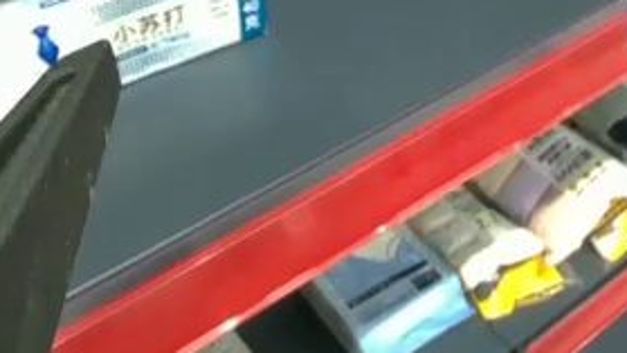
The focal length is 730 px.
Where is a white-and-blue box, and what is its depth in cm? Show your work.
Location: (385, 297)
Opposite edges: (340, 336), (442, 261)
Apparent size = √((442 − 340)² + (336 − 261)²) = 127 px
True size ≈ 12.7 cm
Distance = focal length × true size / apparent size = 730 × 12.7 / 127 = 73.0 cm
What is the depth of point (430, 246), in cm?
77.0
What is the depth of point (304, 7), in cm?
43.2
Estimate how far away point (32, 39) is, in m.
0.339
